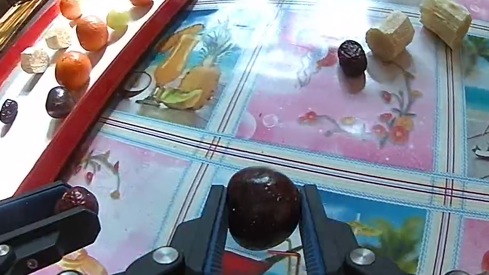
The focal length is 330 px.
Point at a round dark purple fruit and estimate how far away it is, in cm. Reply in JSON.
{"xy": [263, 201], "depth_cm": 10.7}
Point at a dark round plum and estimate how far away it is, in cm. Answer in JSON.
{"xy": [60, 103], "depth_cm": 23.7}
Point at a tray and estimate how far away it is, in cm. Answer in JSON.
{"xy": [28, 153], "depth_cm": 23.8}
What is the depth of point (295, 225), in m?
0.110
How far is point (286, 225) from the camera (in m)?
0.107
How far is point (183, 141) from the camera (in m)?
0.215
